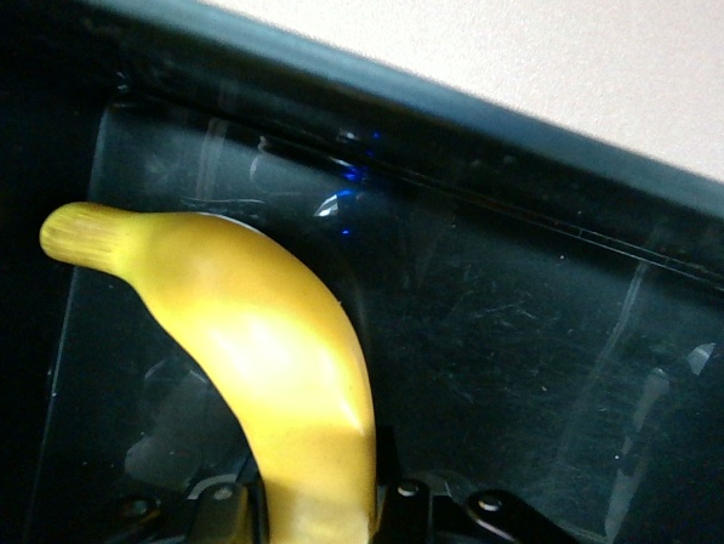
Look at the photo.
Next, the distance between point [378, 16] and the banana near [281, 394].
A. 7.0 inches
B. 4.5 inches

B.

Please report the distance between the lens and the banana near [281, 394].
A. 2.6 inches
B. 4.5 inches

B.

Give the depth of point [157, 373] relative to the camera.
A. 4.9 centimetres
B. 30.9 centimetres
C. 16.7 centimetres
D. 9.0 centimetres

C.

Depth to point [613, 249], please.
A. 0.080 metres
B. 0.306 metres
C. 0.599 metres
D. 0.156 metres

D.

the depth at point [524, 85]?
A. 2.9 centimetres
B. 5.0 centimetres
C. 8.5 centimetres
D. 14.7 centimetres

D.

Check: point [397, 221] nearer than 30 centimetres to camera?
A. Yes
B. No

A.

